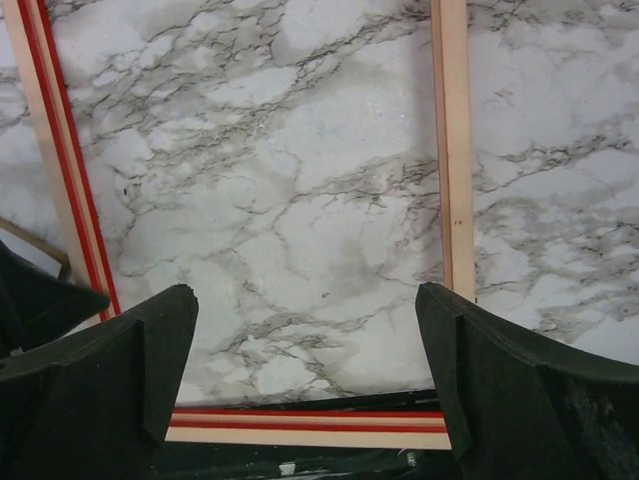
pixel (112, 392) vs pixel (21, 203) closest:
pixel (112, 392)
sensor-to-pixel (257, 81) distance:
316 mm
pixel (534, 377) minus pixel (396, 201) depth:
-263 mm
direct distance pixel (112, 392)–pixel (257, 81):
280 mm
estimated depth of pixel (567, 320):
348 mm
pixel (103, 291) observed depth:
354 mm
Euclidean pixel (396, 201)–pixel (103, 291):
275 mm
